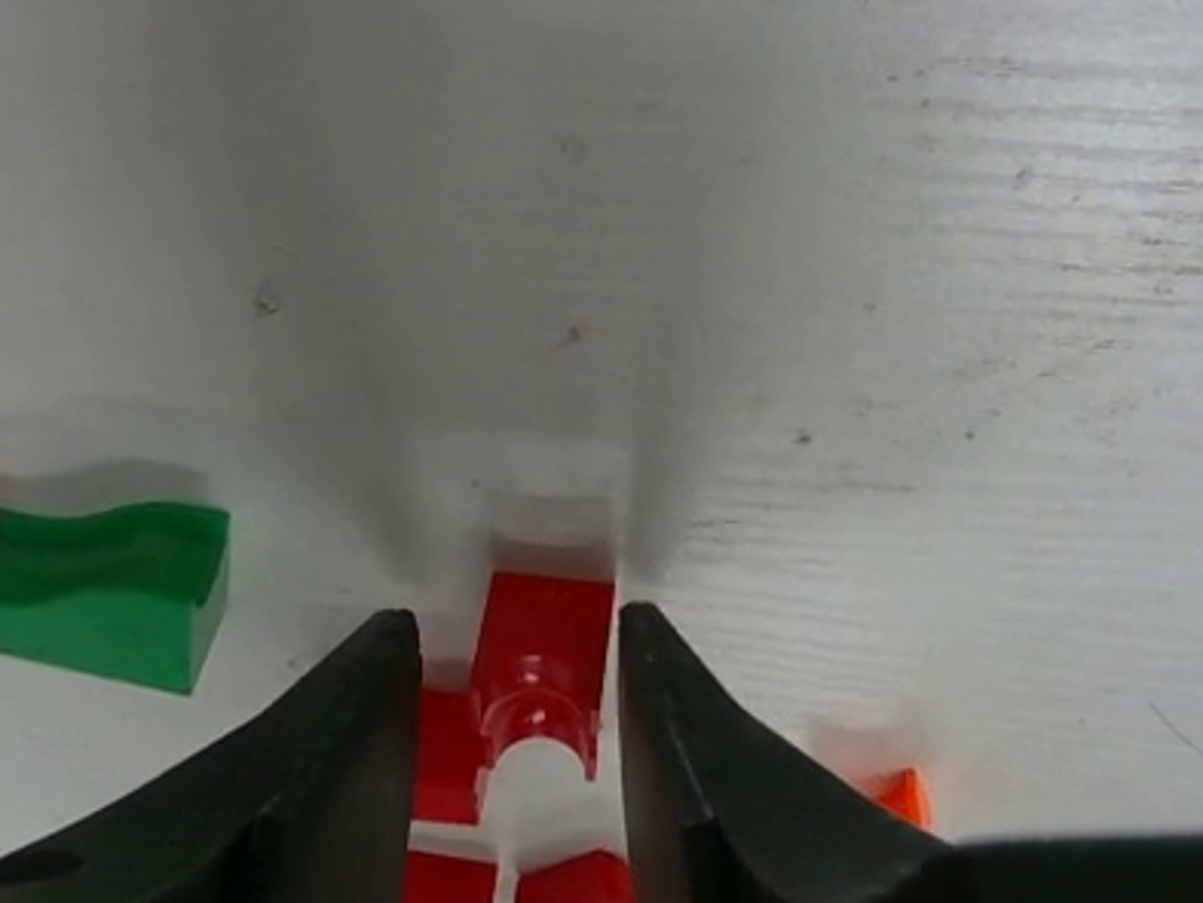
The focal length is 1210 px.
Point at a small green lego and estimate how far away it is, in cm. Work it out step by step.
Location: (114, 595)
Edge pixels: (69, 670), (103, 514)
Span in the image = √((103 - 69)² + (670 - 514)²) = 160 px
Real span ≈ 2.0 cm
Distance = focal length · real span / span in the image = 1210 · 2.0 / 160 = 15.1 cm
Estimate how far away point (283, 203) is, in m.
0.119
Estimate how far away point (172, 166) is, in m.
0.117
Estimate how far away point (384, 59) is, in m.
0.107
